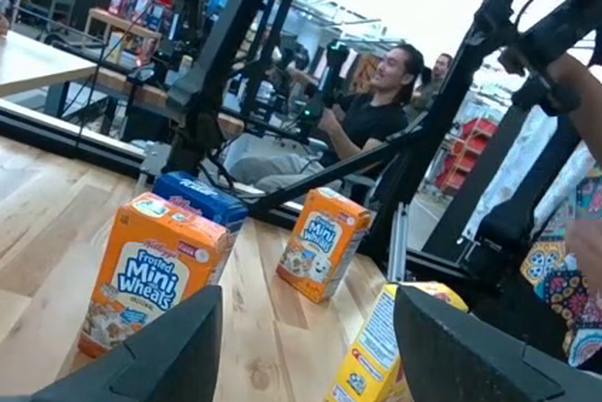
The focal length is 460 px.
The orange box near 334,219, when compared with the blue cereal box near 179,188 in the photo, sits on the right.
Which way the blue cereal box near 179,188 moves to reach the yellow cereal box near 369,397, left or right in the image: right.
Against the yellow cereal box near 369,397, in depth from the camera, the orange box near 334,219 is farther.
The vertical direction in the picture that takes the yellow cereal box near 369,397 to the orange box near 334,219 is up.
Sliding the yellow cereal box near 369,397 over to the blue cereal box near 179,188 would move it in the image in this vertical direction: up.
